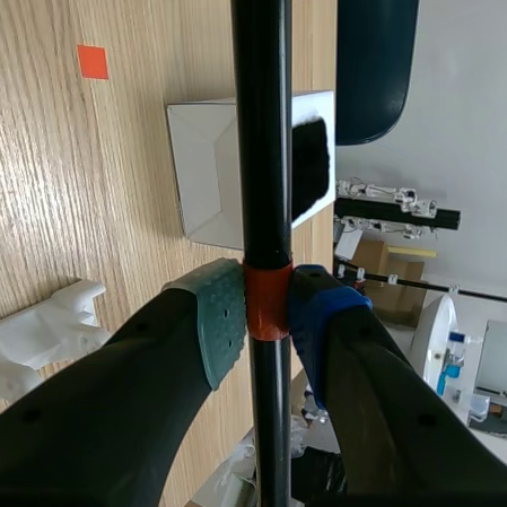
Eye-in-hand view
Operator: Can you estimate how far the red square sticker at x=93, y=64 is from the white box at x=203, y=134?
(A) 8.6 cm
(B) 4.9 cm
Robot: A
